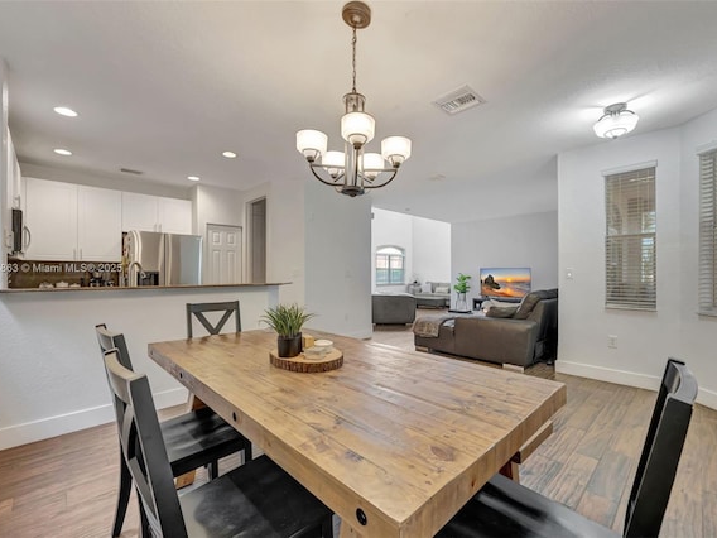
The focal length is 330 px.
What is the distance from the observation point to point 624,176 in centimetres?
336

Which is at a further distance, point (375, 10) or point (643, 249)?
point (643, 249)

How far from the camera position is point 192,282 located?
4780 mm

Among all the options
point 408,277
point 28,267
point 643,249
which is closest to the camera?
point 643,249

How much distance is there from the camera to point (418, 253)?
1179 cm

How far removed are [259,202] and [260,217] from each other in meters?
0.28

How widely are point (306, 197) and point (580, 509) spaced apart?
434cm

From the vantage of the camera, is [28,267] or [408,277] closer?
[28,267]

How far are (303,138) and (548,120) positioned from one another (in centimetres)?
232

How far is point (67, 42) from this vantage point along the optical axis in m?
2.01

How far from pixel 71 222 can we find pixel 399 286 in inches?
355

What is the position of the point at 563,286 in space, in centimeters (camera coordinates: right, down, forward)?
(238, 20, 373)

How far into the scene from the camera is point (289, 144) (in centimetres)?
353

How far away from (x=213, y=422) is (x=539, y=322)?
3724 millimetres

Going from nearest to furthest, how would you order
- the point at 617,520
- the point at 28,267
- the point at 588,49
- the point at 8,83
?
the point at 617,520
the point at 588,49
the point at 8,83
the point at 28,267

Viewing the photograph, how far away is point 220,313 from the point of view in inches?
128

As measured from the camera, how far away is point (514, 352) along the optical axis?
381 centimetres

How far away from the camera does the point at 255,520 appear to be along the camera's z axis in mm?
950

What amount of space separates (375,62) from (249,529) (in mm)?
2423

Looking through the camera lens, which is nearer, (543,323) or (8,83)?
(8,83)

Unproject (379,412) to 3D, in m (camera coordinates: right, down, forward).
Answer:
(0.06, 0.44, 0.99)

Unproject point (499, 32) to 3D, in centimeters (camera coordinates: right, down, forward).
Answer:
(81, -135, 185)

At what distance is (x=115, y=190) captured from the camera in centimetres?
467
